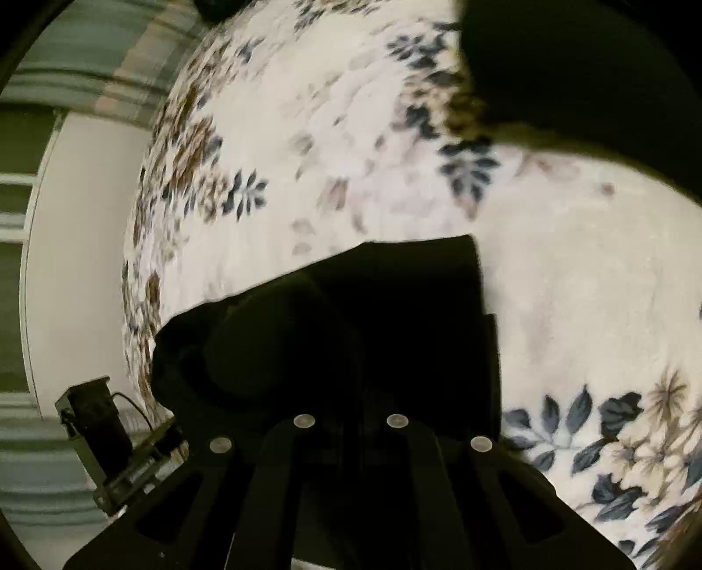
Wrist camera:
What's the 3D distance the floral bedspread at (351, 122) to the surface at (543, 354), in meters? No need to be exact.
I'd say 0.21 meters.
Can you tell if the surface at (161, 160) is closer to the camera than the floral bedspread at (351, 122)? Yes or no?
no
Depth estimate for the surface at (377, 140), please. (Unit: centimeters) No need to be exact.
17 centimeters or so.
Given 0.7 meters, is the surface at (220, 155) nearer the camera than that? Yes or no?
yes
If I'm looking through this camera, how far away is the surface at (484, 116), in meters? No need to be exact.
I'd estimate 0.13 meters.
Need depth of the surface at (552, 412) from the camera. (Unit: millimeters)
Estimated at 106 millimeters.
